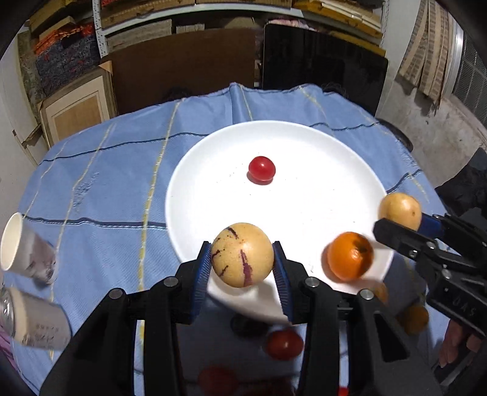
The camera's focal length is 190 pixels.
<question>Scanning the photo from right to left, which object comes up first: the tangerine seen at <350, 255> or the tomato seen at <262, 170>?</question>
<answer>The tangerine.</answer>
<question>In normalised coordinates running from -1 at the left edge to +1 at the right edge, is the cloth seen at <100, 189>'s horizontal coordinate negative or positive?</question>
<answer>Negative.</answer>
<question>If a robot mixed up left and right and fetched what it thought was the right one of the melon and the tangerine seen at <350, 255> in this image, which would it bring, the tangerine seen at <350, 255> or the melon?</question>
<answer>The melon.</answer>
